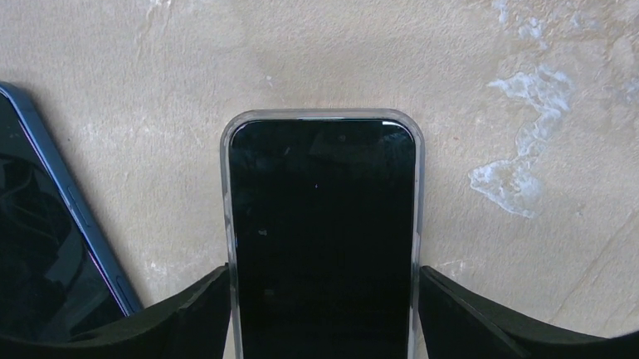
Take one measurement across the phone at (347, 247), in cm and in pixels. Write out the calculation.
Actual size ≈ 7.4 cm
Edge pixels: (228, 247), (418, 247)
Apparent size = 418 - 228 = 190 px
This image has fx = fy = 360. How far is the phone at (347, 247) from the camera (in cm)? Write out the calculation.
Distance = focal length · actual size / apparent size = 360 · 7.4 / 190 = 14.0 cm
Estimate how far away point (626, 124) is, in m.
0.14
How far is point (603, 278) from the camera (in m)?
0.15
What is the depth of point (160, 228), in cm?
15.1
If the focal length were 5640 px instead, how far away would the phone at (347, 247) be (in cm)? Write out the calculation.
Distance = focal length · actual size / apparent size = 5640 · 7.4 / 190 = 219.7 cm
